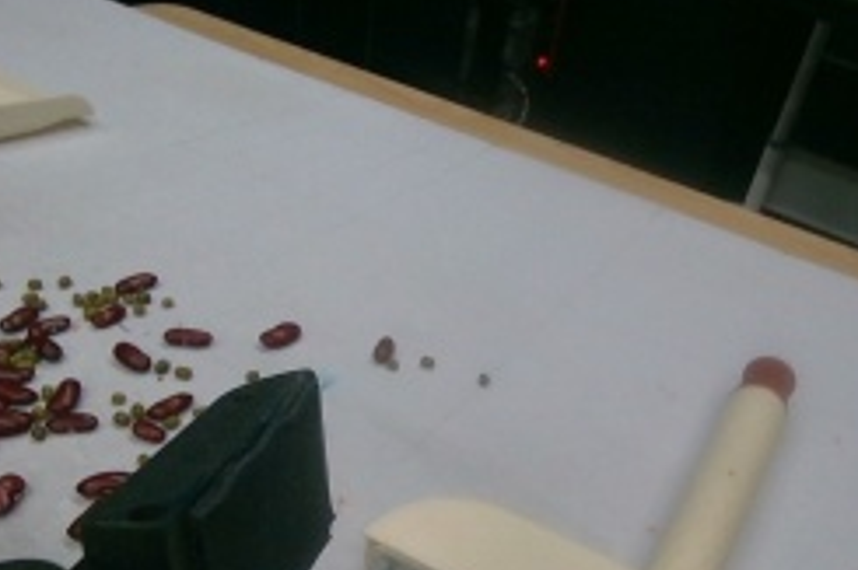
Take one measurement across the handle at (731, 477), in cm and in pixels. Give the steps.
Actual span: about 2.1 cm
Opposite edges: (702, 464), (756, 489)
Apparent span = sqrt((756 - 702)^2 + (489 - 464)^2) = 60 px
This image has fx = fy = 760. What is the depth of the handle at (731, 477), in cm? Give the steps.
Depth = focal length * actual span / apparent span = 760 * 2.1 / 60 = 26.6 cm
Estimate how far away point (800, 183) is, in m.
1.650
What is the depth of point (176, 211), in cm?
35.9
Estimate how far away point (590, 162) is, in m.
0.559
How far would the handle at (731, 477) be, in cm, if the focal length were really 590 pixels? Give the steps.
Depth = focal length * actual span / apparent span = 590 * 2.1 / 60 = 20.6 cm
